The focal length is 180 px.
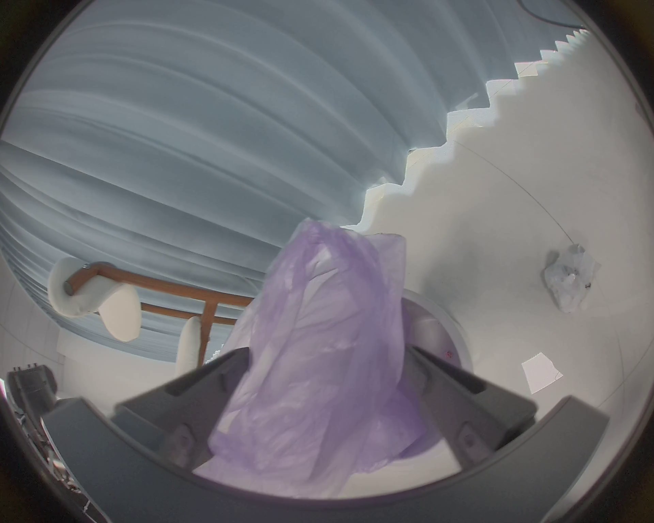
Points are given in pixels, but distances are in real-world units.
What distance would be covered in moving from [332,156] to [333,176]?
6.1cm

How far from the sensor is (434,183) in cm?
42.3

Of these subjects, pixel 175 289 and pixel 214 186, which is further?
pixel 214 186

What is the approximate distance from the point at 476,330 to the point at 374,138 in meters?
0.495

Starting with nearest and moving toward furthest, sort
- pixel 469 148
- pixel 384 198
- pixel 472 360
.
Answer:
pixel 472 360
pixel 469 148
pixel 384 198

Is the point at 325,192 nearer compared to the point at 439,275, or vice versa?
the point at 439,275

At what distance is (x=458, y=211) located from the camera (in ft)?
1.178

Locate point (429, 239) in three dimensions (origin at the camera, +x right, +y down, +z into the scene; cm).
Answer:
(26.2, -5.6, 40.8)

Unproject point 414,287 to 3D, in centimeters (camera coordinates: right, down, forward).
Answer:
(22.0, 6.5, 41.1)

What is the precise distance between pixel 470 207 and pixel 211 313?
667 millimetres

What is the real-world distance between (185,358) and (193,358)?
0.022 meters

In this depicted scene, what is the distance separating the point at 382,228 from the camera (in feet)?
1.753

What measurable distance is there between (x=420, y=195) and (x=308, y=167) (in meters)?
0.325

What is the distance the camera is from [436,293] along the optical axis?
1.184ft

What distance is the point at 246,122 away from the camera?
0.311 metres

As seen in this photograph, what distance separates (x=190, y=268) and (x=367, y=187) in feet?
2.528

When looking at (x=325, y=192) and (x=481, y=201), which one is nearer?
(x=481, y=201)

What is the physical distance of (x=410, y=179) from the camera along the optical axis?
489mm

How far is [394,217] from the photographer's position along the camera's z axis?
50.9 cm

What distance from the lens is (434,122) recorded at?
0.358 meters

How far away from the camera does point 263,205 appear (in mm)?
489

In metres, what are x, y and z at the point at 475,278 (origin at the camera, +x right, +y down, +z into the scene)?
(0.312, 0.035, 0.301)

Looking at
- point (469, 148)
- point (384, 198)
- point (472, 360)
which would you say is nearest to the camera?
point (472, 360)
